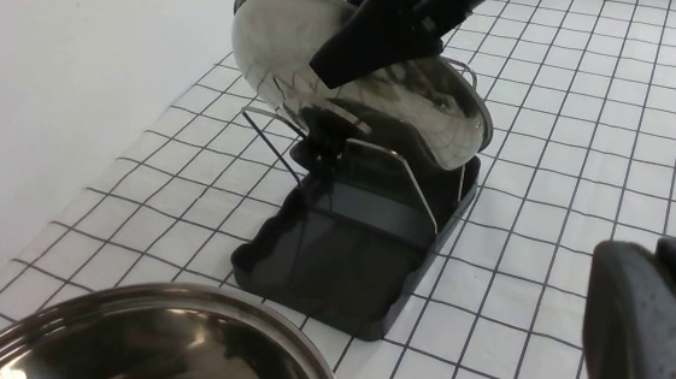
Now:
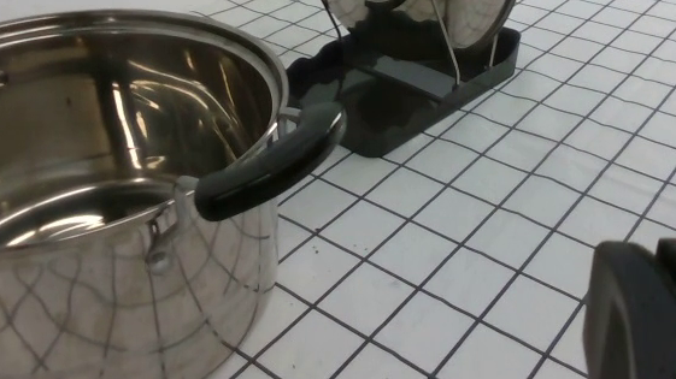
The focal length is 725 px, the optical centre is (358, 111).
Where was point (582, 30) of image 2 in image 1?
[520, 122]
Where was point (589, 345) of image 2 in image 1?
on the gripper
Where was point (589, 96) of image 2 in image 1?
[552, 215]
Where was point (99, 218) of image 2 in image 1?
out of view
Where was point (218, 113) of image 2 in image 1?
out of view
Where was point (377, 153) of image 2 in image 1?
[378, 334]
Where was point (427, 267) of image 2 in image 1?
out of view
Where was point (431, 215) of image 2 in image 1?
out of view
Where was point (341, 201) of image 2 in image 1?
out of view
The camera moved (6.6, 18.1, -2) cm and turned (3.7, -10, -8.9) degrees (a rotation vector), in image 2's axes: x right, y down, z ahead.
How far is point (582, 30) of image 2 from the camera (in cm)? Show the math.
Match in image 1: (520, 122)
Lens distortion: small
Without the rotation = (520, 122) rotated by (-3.7, 10, 8.9) degrees = (653, 208)
Disparity in y = 208 - 30 = 178 px
Pixels from centre = 208 - 111 = 97 px
Depth = (focal length × move down - pixels from centre × move ahead) / disparity = (725 × 18.1 - 97 × (-2)) / 178 = (13122.5 - (-194)) / 178 = 13316.5 / 178 = 74.8 cm
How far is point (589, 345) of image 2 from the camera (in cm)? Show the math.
Match in image 1: it moves with the camera, so can't triangulate
Depth ≈ 11.2 cm
